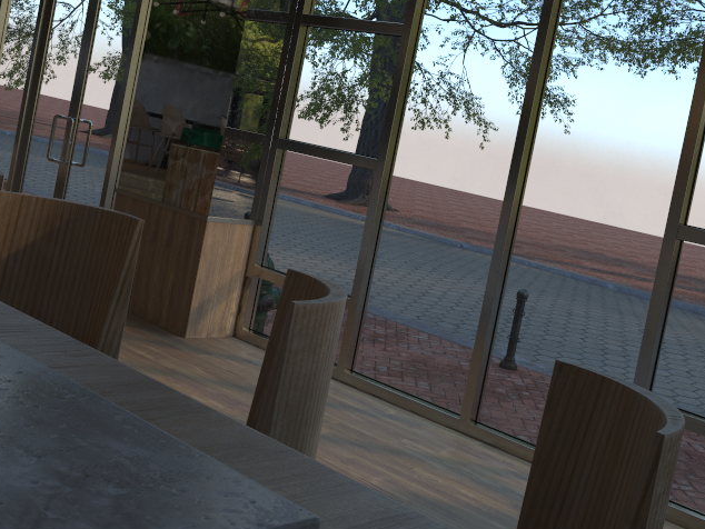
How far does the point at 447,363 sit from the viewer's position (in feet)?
18.0

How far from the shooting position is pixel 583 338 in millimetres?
4890

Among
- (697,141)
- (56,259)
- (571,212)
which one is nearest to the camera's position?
(56,259)

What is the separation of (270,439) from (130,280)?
1606 millimetres

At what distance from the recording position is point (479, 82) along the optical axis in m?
5.41

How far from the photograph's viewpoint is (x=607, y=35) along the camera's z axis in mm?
4843

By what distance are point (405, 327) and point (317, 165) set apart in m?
1.26

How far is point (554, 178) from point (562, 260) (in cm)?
43

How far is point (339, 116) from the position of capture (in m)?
6.18

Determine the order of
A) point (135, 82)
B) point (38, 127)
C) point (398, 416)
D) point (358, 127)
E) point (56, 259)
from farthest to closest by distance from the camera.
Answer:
point (38, 127)
point (135, 82)
point (358, 127)
point (398, 416)
point (56, 259)

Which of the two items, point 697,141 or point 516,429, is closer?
point 697,141

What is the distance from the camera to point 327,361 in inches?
83.6

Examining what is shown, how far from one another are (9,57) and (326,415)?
5.49m

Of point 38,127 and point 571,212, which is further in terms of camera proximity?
point 38,127

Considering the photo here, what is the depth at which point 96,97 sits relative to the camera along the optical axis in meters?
8.12

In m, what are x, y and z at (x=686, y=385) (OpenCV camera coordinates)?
(1.55, 0.57, 4.49)

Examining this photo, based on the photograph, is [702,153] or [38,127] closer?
[702,153]

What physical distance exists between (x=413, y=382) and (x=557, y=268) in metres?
1.16

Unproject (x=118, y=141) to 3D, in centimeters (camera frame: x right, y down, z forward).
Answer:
(-177, -95, 779)

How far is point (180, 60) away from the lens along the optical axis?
661cm

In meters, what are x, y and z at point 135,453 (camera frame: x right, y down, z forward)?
(-0.16, 0.14, 0.78)

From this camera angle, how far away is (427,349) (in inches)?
221

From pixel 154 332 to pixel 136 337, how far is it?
0.67 feet
